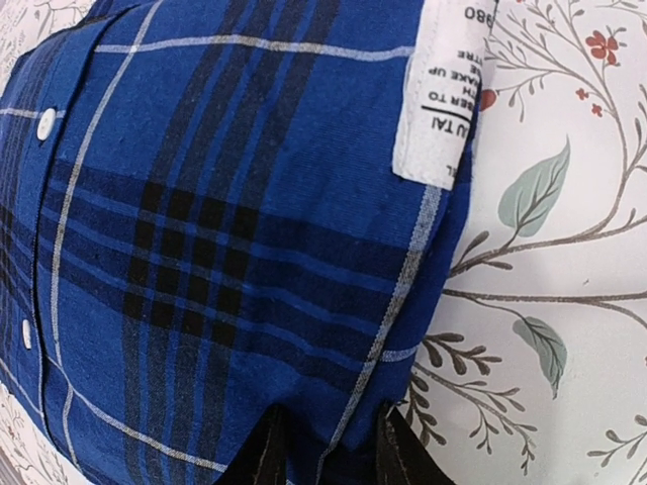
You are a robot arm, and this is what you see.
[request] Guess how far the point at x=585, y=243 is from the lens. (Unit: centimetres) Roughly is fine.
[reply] 8 cm
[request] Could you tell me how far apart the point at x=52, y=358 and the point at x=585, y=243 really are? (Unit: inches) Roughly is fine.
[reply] 7 in
